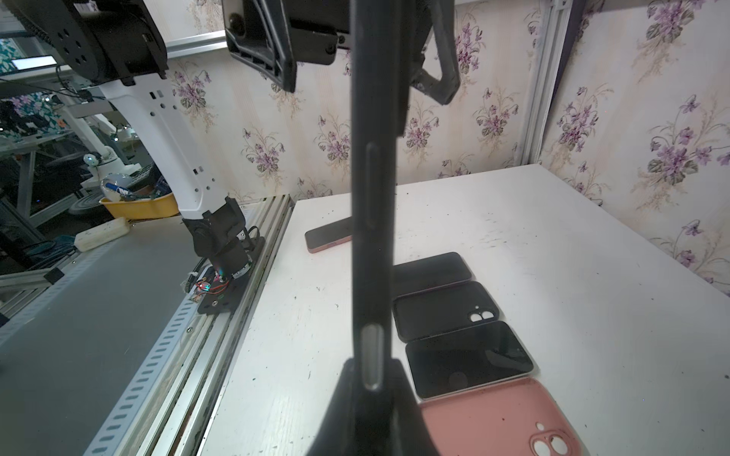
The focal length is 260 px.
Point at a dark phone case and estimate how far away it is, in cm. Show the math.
Location: (434, 312)
Opposite edges: (440, 288), (450, 331)
Span in pixels = √((450 - 440)² + (331 - 288)²) = 44 px
Real span ≈ 6.6 cm
Depth = focal length × real span / span in pixels = 260 × 6.6 / 44 = 39.0 cm
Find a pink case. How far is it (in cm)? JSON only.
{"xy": [487, 420], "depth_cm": 28.1}
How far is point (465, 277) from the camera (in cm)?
43.3
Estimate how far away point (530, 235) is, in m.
0.503
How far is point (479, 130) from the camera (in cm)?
73.9
